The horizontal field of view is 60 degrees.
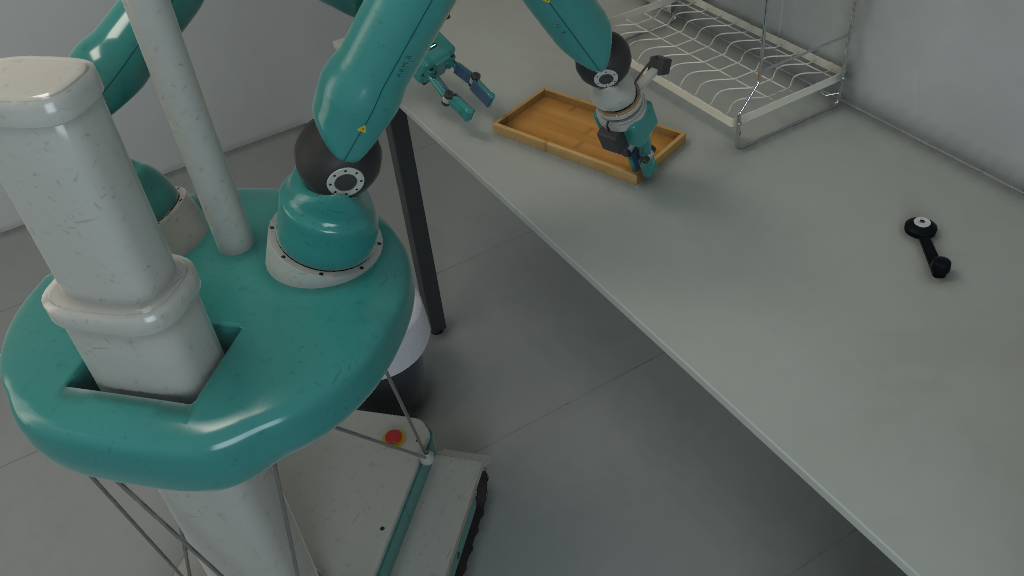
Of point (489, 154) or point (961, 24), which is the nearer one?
point (961, 24)

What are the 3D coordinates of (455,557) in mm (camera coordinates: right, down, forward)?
(-108, 517, 1716)

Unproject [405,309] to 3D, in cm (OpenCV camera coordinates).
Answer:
(-14.3, 2.9, 120.4)

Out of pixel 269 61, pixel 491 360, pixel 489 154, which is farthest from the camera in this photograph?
pixel 269 61

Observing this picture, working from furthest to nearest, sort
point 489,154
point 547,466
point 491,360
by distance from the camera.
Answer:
point 491,360 > point 547,466 > point 489,154

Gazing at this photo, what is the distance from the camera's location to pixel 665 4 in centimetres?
168.7

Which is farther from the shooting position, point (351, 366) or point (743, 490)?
point (743, 490)

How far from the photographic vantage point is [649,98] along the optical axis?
1522mm

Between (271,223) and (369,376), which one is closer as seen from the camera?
(369,376)

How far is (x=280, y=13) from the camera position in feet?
9.51

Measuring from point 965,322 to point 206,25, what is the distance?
2.44 m

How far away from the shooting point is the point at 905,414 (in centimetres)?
97.4

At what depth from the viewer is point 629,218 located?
1277 millimetres

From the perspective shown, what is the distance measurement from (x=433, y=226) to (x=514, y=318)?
0.48 meters

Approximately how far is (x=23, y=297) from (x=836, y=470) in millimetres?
2380

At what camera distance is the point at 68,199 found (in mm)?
912

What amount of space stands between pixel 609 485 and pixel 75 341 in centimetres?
116.3

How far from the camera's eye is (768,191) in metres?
1.30

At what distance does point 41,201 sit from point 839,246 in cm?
96.1

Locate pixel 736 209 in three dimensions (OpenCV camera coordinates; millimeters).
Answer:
(319, -112, 1271)

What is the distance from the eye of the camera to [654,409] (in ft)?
6.70

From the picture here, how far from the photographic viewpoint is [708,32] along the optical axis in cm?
168.3

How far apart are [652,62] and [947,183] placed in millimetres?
457
